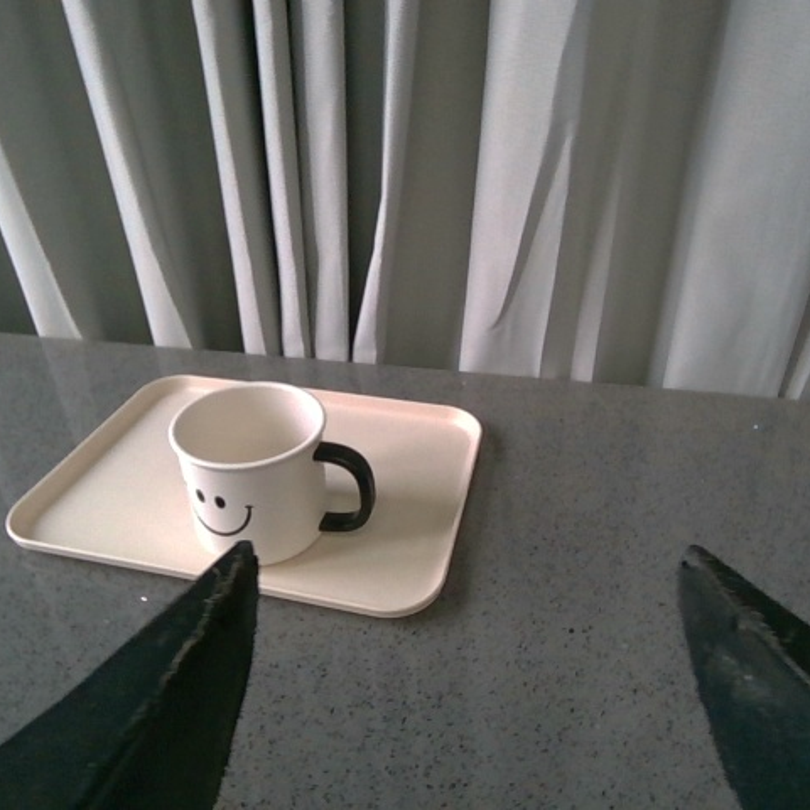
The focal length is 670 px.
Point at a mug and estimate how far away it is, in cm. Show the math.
Pixel: (250, 448)
Edges: (250, 383), (298, 551)
Span in pixels = √((298 − 250)² + (551 − 383)²) = 175 px
Real span ≈ 11.6 cm
Depth = focal length × real span / span in pixels = 670 × 11.6 / 175 = 44.4 cm
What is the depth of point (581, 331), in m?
0.602
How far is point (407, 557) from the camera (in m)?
0.435
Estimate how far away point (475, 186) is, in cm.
56.2
